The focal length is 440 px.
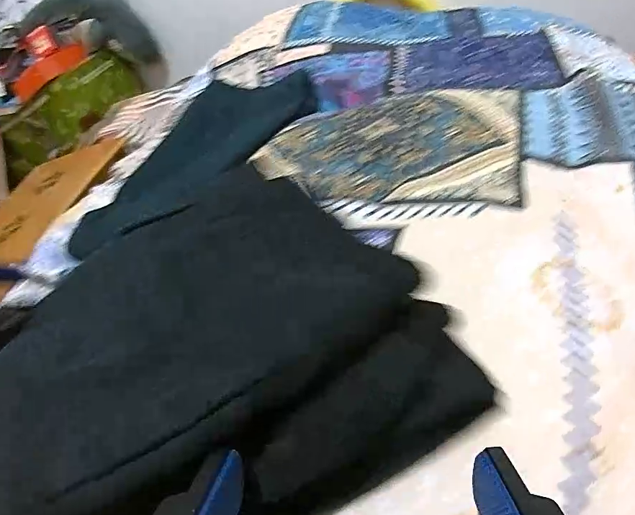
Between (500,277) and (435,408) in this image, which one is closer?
(435,408)

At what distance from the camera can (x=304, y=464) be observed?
0.12 metres

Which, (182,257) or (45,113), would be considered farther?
(45,113)

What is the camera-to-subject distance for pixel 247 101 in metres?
0.57

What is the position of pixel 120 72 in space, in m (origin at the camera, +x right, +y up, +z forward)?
(-0.777, 0.767, 1.532)

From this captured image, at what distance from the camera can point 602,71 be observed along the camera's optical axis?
1.174 ft

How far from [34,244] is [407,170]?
59.6cm

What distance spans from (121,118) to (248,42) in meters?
0.48

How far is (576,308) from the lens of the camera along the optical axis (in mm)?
189

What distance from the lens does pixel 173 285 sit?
16.3cm

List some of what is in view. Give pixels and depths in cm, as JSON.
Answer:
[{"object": "patchwork bedspread", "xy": [569, 274], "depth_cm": 21.1}]

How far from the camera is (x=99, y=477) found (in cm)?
10.3

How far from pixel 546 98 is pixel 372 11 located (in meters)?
0.44

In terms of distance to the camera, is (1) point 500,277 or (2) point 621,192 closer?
(1) point 500,277

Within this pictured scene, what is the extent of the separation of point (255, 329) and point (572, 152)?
29.9 centimetres

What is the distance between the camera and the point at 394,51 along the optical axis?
58.1 cm

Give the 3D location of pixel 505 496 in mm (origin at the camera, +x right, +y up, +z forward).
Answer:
(40, -50, 78)

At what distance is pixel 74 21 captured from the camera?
4.226 feet
